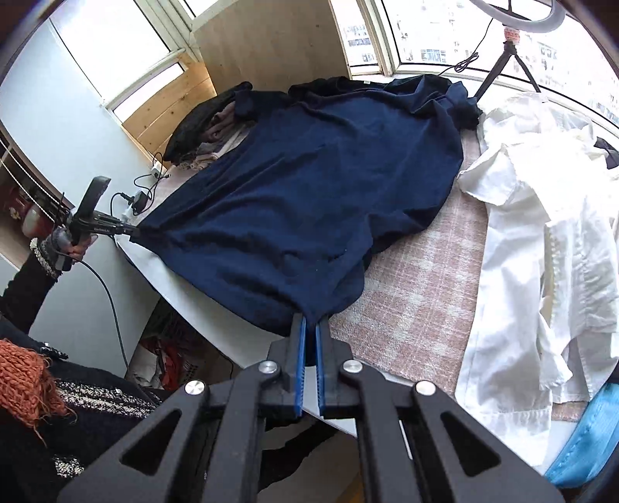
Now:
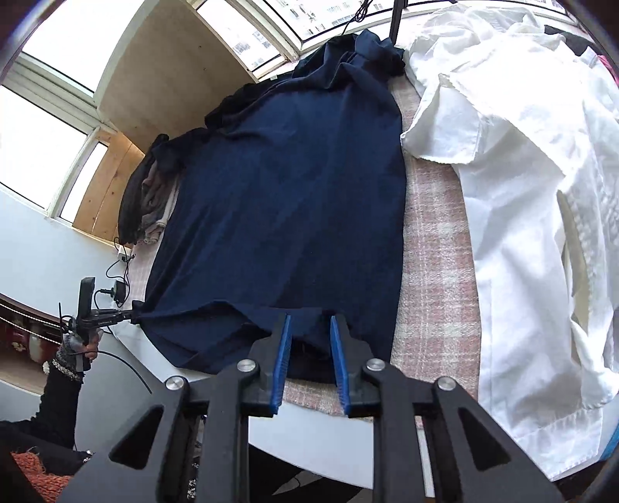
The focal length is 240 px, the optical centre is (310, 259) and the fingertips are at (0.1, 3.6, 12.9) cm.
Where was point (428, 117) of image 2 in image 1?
[482, 168]
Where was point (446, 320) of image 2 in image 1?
[451, 302]
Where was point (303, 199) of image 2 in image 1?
[363, 187]
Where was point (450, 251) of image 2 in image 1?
[466, 259]
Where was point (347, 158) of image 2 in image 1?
[412, 171]
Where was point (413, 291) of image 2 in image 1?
[433, 275]
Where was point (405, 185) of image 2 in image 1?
[447, 205]
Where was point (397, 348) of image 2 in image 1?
[411, 311]
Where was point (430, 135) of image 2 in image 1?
[479, 180]
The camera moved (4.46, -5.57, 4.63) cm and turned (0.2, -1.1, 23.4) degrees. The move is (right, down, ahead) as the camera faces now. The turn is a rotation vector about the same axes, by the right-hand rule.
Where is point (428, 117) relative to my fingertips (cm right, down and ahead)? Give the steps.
In image 1: (482, 168)
Lens distortion: too large to triangulate
Depth by eye ≈ 14.6 cm
Right of the camera ≈ 9.2 cm
Down from the camera ≈ -11.1 cm
From the fingertips = (right, down, depth) - fingertips = (9.2, -11.1, 14.6) - (0.1, 3.6, 12.9) = (9.1, -14.7, 1.7) cm
Between the fingers? no
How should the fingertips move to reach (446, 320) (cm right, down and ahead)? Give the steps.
In image 1: (451, 302)
Lens distortion: too large to triangulate
Depth by eye ≈ 13.8 cm
Right of the camera ≈ 9.1 cm
Down from the camera ≈ 4.1 cm
From the fingertips = (right, down, depth) - fingertips = (9.1, 4.1, 13.8) - (0.1, 3.6, 12.9) = (9.0, 0.5, 0.9) cm
Between the fingers? no
